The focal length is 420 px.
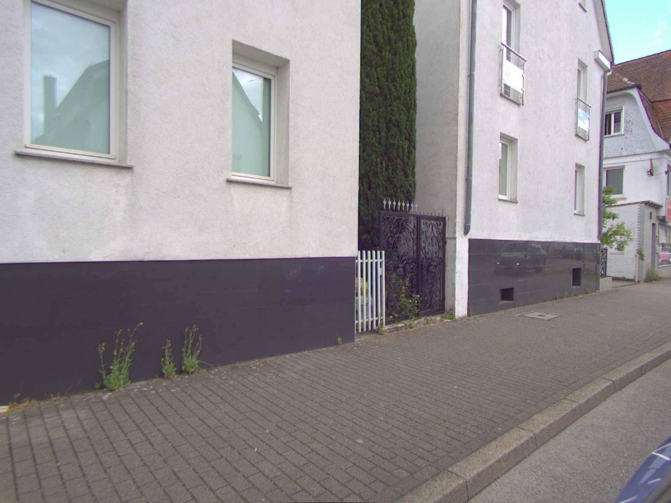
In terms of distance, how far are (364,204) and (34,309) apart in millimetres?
5014

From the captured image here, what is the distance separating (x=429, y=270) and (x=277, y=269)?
358 cm

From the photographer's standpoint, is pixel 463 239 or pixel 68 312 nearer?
pixel 68 312

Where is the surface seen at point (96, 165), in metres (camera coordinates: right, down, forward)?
(-2.12, -0.74, 3.66)

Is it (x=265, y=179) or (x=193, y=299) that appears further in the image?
(x=265, y=179)

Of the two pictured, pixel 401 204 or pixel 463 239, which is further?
pixel 463 239

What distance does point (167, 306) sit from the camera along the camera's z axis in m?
4.05

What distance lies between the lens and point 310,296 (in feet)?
17.3

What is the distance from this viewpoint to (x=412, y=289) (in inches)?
297

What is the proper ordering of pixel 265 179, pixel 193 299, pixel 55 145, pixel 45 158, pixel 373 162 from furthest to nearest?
pixel 373 162 → pixel 265 179 → pixel 193 299 → pixel 55 145 → pixel 45 158

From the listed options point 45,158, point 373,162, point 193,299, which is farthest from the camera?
point 373,162

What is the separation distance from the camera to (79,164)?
357cm

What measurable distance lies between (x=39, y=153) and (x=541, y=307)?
9577mm

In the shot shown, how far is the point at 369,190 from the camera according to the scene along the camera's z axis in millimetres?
7177

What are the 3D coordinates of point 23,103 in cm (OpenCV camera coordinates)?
(-257, -117, 339)

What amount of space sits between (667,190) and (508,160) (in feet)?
51.6

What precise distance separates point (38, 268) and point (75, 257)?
0.27 meters

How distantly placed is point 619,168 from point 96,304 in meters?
24.6

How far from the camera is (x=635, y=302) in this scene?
1089cm

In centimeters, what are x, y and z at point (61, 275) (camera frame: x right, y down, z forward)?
(-229, 20, 346)

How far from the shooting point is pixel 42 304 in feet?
11.1

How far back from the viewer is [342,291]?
223 inches

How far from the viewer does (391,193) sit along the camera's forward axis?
23.4 ft
